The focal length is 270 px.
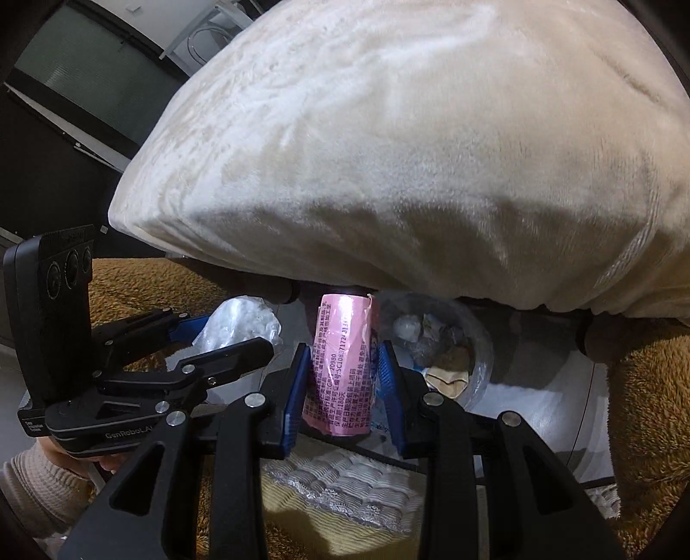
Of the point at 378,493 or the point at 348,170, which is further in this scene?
the point at 378,493

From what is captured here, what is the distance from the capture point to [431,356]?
0.484m

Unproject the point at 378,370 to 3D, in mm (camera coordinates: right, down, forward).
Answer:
(17, 38, 113)

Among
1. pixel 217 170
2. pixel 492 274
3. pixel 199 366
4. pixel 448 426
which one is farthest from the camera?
pixel 217 170

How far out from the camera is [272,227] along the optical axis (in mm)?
181

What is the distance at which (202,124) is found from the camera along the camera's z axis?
0.226 metres

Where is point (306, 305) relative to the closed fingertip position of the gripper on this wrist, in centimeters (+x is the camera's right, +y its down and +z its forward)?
(-9.1, 1.3, 55.7)

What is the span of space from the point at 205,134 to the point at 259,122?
0.317 ft

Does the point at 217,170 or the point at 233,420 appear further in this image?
the point at 217,170

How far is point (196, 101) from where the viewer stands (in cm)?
28.3

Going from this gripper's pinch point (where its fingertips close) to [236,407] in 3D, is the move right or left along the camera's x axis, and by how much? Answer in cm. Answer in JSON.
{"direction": "left", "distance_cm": 3.5}

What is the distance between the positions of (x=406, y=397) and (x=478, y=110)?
11.9 cm

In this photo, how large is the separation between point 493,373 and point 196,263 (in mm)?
566

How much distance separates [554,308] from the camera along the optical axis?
169 mm

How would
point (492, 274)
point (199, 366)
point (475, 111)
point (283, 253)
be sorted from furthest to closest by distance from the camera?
1. point (283, 253)
2. point (492, 274)
3. point (199, 366)
4. point (475, 111)

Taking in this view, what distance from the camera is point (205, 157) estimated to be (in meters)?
0.193

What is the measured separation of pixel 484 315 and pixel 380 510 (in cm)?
39.9

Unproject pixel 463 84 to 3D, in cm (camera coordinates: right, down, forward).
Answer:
(5.7, -9.5, 8.8)

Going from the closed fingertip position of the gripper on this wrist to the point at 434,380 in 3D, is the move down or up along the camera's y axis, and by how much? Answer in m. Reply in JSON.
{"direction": "down", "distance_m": 0.128}

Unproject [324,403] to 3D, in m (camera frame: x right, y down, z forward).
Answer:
(-0.007, 0.050, 0.104)

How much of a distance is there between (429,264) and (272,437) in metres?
0.128

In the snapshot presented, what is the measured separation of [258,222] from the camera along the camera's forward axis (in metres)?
0.178

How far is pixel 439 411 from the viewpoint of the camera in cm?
7.0

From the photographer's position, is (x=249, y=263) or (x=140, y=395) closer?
(x=140, y=395)

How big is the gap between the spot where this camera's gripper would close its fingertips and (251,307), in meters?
0.064

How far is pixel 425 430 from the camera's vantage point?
0.068 m

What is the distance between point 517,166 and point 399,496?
39.2 centimetres
